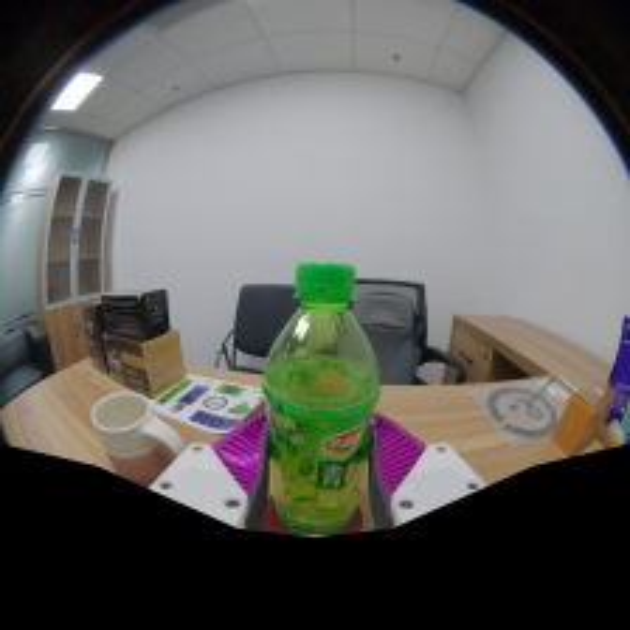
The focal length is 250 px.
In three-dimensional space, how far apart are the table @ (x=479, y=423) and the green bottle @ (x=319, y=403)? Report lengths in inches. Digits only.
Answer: 12.7
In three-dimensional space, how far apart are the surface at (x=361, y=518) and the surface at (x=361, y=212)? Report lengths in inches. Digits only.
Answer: 59.8
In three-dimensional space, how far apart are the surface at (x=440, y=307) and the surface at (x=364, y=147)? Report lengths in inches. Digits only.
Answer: 46.1
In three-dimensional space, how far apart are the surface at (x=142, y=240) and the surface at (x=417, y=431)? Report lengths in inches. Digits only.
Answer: 90.3
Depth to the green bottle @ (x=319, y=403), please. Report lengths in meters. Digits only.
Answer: 0.090
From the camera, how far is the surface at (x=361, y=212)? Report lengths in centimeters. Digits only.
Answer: 141.6
